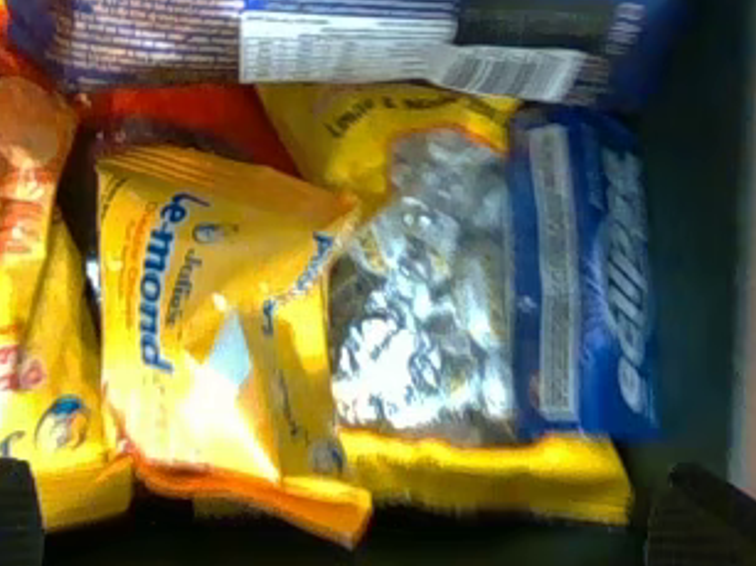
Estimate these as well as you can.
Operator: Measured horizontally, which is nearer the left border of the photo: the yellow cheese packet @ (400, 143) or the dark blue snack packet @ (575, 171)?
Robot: The yellow cheese packet.
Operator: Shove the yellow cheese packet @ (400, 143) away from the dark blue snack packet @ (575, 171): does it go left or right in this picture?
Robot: Left.
